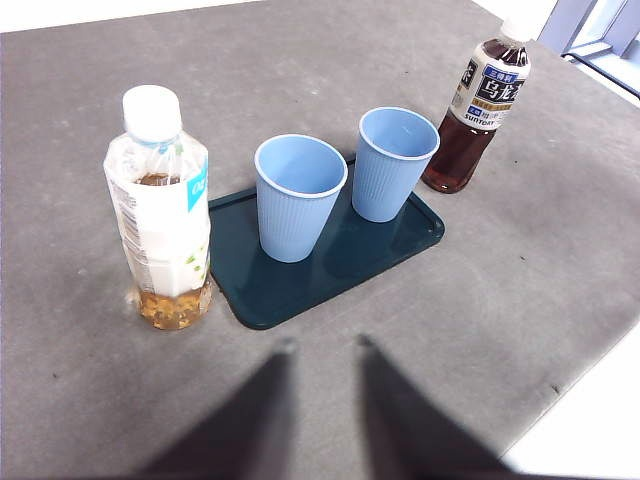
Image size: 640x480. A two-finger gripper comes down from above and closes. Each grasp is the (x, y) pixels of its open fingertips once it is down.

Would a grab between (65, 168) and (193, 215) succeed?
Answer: No

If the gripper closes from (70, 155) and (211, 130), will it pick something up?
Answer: Yes

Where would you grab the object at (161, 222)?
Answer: [[89, 135], [230, 158]]

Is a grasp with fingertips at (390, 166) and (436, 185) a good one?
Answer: No

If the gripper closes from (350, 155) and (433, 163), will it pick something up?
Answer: Yes

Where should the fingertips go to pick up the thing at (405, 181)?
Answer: [[351, 138], [432, 166]]

